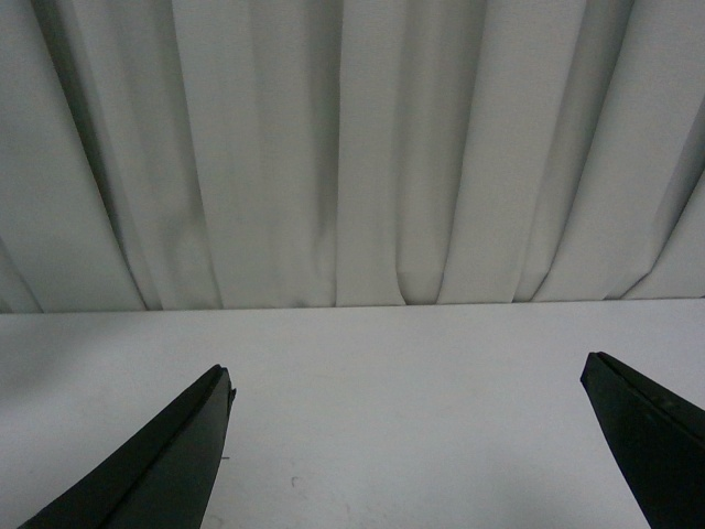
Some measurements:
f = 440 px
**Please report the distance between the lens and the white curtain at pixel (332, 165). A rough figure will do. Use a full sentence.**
The camera is separated from the white curtain at pixel (332, 165) by 444 mm.

